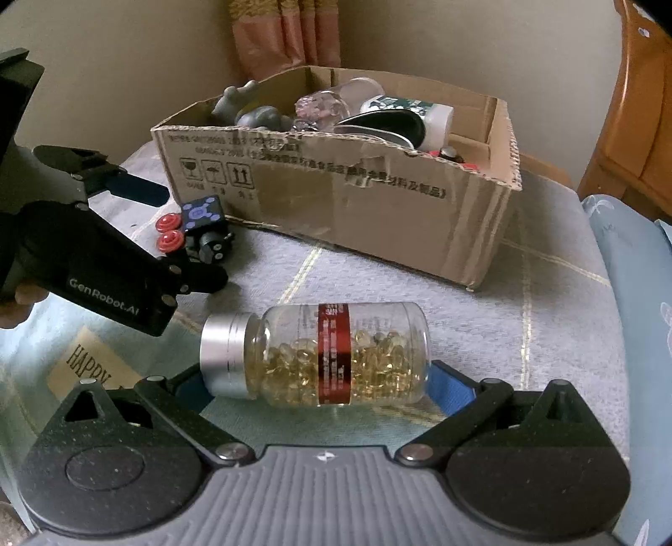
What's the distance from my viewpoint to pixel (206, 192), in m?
about 0.22 m

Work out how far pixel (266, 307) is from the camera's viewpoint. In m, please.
about 0.18 m

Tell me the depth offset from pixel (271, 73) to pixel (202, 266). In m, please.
about -0.43 m

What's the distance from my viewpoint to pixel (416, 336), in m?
about 0.11 m

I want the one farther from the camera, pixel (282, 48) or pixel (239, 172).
pixel (282, 48)

